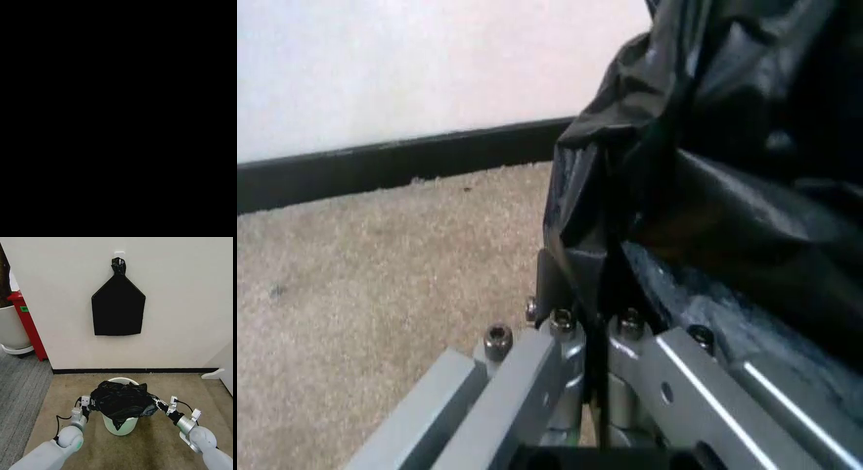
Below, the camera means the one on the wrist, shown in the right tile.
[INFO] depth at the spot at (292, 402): 27.8 centimetres.
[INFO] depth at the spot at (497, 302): 35.0 centimetres.
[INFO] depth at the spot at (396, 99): 40.8 centimetres.
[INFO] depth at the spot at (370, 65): 38.1 centimetres.
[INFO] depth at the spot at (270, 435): 26.0 centimetres.
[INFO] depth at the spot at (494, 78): 42.4 centimetres.
